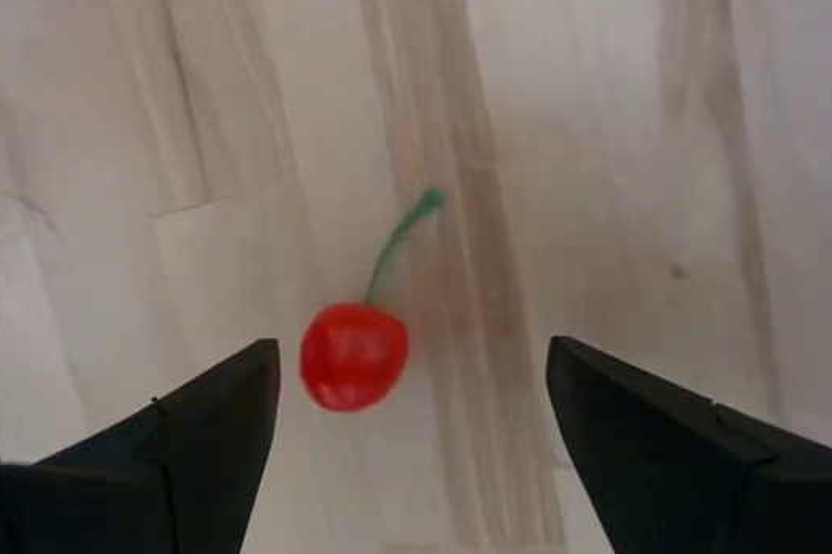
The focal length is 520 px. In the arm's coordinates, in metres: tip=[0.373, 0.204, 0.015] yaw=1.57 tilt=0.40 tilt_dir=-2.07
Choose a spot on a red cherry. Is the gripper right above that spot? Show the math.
Red cherry: at (356, 356)
Spot straight below the gripper: (429, 336)
Gap right in the picture ≈ -0.012 m
Gap up in the picture ≈ 0.000 m
Picture right, in the arm's axes = (cos(yaw), sin(yaw)) = (cos(1.57), sin(1.57)) = (0.001, 1.000)
Picture up, in the arm's axes = (-sin(yaw), cos(yaw)) = (-1.000, 0.001)
Move = gap right × picture right + gap up × picture up = -0.012 × (0.001, 1.000) + 0.000 × (-1.000, 0.001) = (0.000, -0.012) m
New position = tip + move = (0.373, 0.204) + (0.000, -0.012) = (0.373, 0.192) m
Distance to move = √(0.000² + (-0.012)²) = 0.012 m
Lined up (within 0.02 m)? 0.012 < 0.02, so yes
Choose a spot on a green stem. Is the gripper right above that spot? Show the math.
Green stem: at (431, 199)
Spot straight below the gripper: (429, 336)
Gap right in the picture ≈ -0.001 m
Gap up in the picture ≈ 0.033 m
Picture right, in the arm's axes = (cos(yaw), sin(yaw)) = (cos(1.57), sin(1.57)) = (0.001, 1.000)
Picture up, in the arm's axes = (-sin(yaw), cos(yaw)) = (-1.000, 0.001)
Move = gap right × picture right + gap up × picture up = -0.001 × (0.001, 1.000) + 0.033 × (-1.000, 0.001) = (-0.033, -0.001) m
New position = tip + move = (0.373, 0.204) + (-0.033, -0.001) = (0.340, 0.203) m
Distance to move = √((-0.033)² + (-0.001)²) = 0.033 m
Lined up (within 0.02 m)? 0.033 ≥ 0.02, so no
